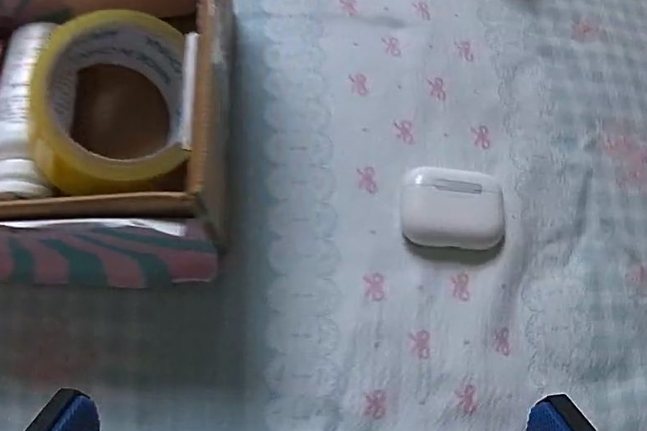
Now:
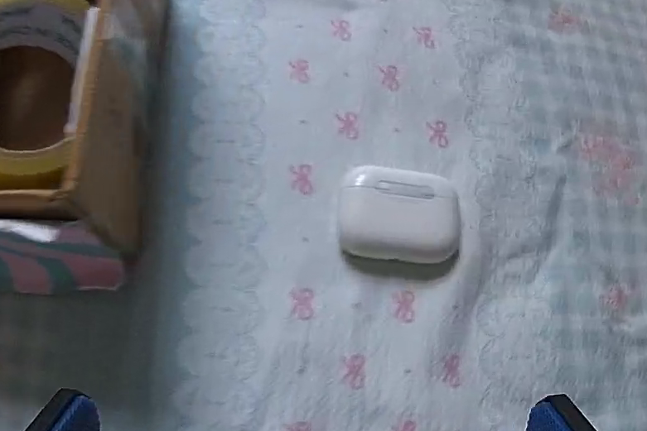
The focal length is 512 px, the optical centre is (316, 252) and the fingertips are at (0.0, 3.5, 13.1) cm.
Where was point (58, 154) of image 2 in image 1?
[157, 162]
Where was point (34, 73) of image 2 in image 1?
[111, 89]
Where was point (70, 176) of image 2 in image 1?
[194, 180]
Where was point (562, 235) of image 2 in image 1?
[590, 222]
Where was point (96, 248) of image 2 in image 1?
[201, 243]
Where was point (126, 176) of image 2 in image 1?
[221, 180]
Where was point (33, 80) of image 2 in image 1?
[111, 96]
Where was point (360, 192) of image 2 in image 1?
[420, 190]
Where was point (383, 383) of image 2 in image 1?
[445, 354]
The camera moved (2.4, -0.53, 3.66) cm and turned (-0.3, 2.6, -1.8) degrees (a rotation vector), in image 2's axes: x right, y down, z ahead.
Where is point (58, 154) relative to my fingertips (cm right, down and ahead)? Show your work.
Same point in image 1: (157, 162)
Lens distortion: too large to triangulate
Depth by eye ≈ 19.3 cm
Right of the camera ≈ -10.9 cm
Down from the camera ≈ -4.1 cm
Offset = (right, down, depth) - fingertips = (-10.9, -4.1, 19.3) - (0.0, 3.5, 13.1) = (-10.9, -7.6, 6.2) cm
Between the fingers? no
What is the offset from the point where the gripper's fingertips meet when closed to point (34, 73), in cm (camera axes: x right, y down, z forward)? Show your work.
Same point in image 1: (111, 89)
Lens distortion: too large to triangulate
Depth by eye ≈ 24.2 cm
Right of the camera ≈ -15.8 cm
Down from the camera ≈ -10.0 cm
Offset = (right, down, depth) - fingertips = (-15.8, -10.0, 24.2) - (0.0, 3.5, 13.1) = (-15.8, -13.5, 11.1) cm
Between the fingers? no
